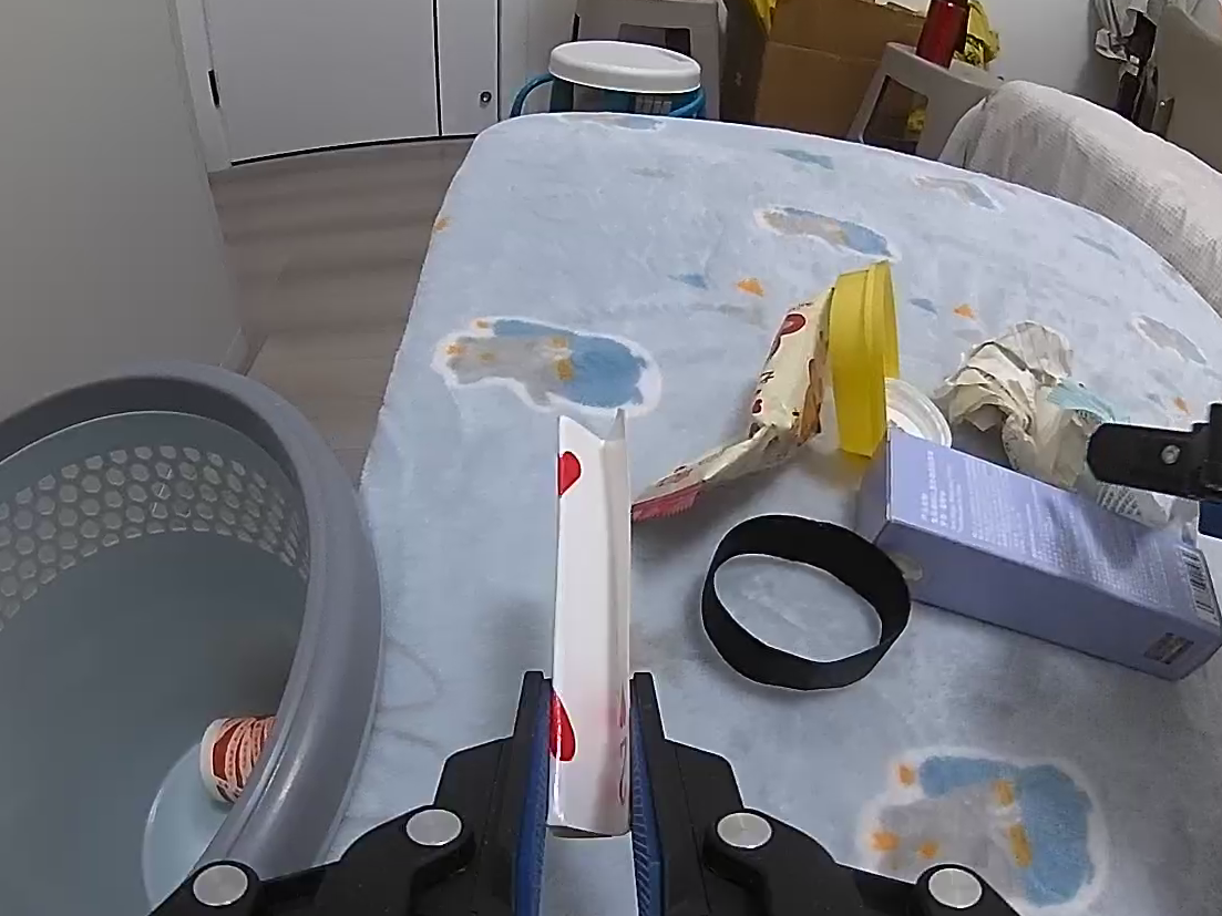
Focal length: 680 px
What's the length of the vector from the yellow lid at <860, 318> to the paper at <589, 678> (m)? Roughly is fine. 0.16 metres
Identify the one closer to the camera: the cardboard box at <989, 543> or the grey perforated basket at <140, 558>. the cardboard box
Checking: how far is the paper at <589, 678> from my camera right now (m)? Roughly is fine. 0.12 metres
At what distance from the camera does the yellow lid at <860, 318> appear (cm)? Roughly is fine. 20 centimetres
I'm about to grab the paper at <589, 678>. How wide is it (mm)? 13 millimetres
